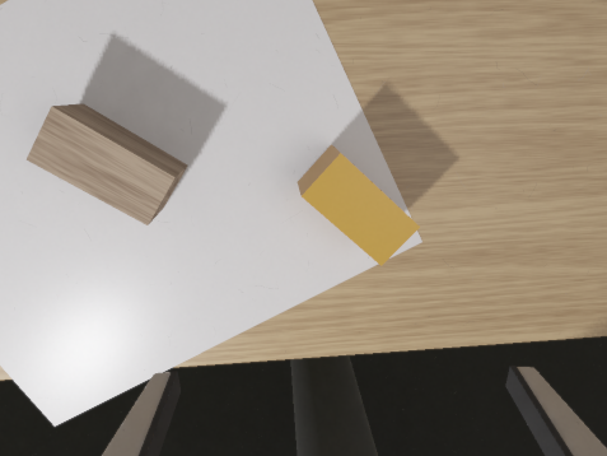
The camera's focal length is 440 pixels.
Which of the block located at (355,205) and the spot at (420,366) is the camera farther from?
Farther: the spot at (420,366)
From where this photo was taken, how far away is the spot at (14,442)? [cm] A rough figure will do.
Roughly 75 cm from the viewpoint.
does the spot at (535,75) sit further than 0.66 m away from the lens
no
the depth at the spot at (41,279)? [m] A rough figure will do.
It's roughly 0.37 m from the lens.
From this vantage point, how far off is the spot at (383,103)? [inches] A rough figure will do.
About 14 in from the camera.
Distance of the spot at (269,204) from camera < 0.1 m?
no
